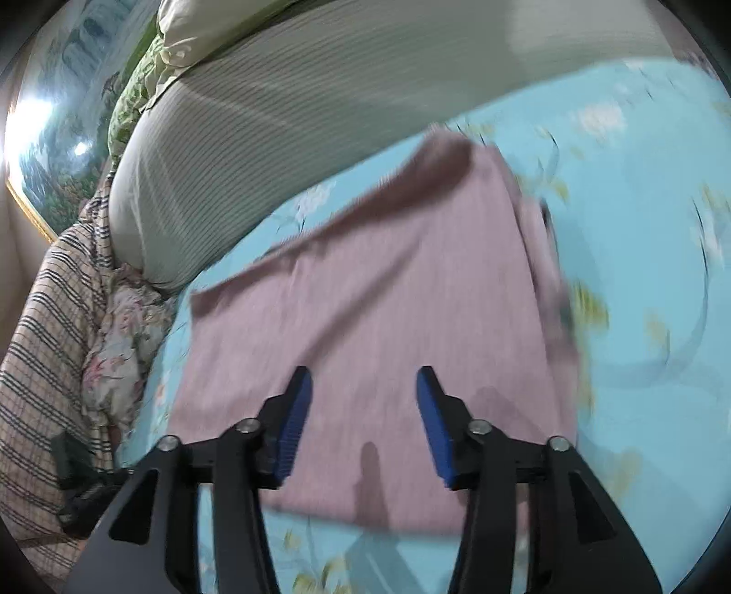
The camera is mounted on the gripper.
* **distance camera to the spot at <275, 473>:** 2.5 inches
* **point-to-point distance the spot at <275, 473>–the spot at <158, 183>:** 21.3 inches
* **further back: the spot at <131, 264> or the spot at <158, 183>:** the spot at <131, 264>
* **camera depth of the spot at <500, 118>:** 9.6 inches
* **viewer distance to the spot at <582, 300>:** 4.7 inches
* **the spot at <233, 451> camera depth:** 2.5 inches
